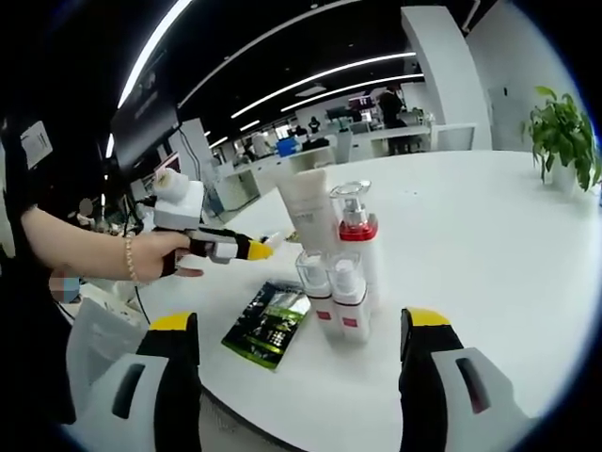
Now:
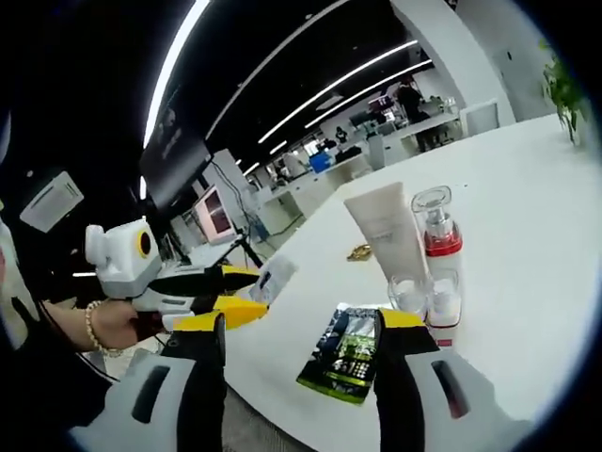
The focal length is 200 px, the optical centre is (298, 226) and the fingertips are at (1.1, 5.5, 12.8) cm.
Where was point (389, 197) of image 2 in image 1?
[313, 182]
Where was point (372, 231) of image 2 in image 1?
[295, 210]
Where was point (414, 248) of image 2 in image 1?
[330, 230]
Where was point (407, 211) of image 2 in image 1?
[326, 196]
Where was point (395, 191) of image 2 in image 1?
[319, 178]
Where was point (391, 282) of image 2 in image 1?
[302, 255]
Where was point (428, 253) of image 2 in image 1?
[342, 237]
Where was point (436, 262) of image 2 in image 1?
[349, 246]
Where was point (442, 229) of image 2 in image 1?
[358, 217]
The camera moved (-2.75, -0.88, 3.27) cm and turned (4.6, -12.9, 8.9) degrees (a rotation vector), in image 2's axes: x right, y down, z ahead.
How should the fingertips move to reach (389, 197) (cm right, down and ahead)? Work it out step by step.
In image 1: (313, 182)
Lens distortion: too large to triangulate
Estimated depth ≈ 16.1 cm
Right of the camera ≈ 8.0 cm
Down from the camera ≈ -2.6 cm
Offset = (right, down, depth) - fingertips = (8.0, -2.6, 16.1) - (1.1, 5.5, 12.8) = (6.9, -8.1, 3.3) cm
Between the fingers? no
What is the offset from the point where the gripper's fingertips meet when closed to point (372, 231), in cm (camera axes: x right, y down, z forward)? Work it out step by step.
In image 1: (295, 210)
Lens distortion: too large to triangulate
Estimated depth ≈ 18.2 cm
Right of the camera ≈ 7.1 cm
Down from the camera ≈ 0.5 cm
Offset = (right, down, depth) - fingertips = (7.1, 0.5, 18.2) - (1.1, 5.5, 12.8) = (6.0, -5.0, 5.4) cm
Between the fingers? no
